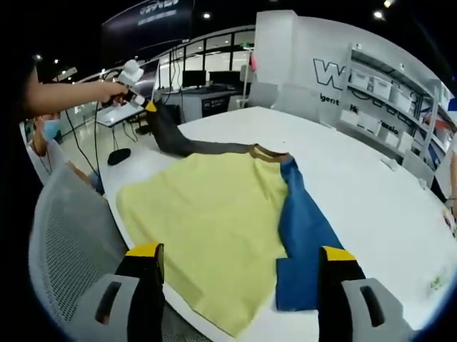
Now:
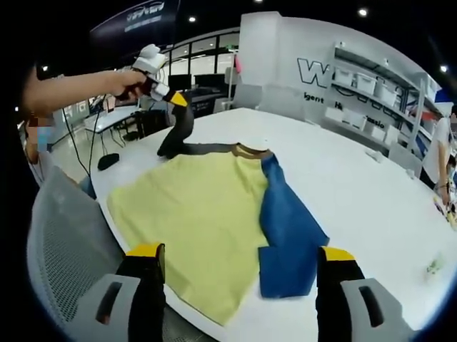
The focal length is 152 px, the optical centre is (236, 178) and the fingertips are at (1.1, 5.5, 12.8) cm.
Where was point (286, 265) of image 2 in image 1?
[303, 279]
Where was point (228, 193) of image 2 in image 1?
[245, 198]
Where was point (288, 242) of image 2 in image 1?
[306, 255]
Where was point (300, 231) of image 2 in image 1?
[318, 242]
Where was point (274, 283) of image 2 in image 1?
[290, 296]
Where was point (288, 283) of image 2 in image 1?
[304, 297]
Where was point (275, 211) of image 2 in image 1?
[295, 220]
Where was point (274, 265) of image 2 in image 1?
[291, 278]
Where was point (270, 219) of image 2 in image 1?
[290, 229]
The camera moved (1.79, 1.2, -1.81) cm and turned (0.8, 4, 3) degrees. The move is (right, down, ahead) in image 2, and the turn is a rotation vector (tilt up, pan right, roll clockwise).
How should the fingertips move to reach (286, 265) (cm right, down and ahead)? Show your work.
Match in image 1: (303, 279)
Lens distortion: too large to triangulate
Depth by eye ≈ 19.4 cm
Right of the camera ≈ 7.5 cm
Down from the camera ≈ 13.4 cm
Offset = (right, down, depth) - fingertips = (7.5, 13.4, 19.4) - (1.1, 5.5, 12.8) = (6.4, 7.9, 6.6) cm
Would the fingertips close on that exact spot? no
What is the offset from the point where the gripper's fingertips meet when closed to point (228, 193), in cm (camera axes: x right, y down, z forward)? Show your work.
Match in image 1: (245, 198)
Lens distortion: small
With the camera's turn undone = (245, 198) rotated by (-0.8, -4, -3) degrees = (235, 200)
Disparity in x = 235 - 228 = 7 px, too small to triangulate
Depth by eye ≈ 32.8 cm
Right of the camera ≈ -1.9 cm
Down from the camera ≈ 3.3 cm
Offset = (right, down, depth) - fingertips = (-1.9, 3.3, 32.8) - (1.1, 5.5, 12.8) = (-3.0, -2.2, 20.0) cm
Would the fingertips close on that exact spot? no
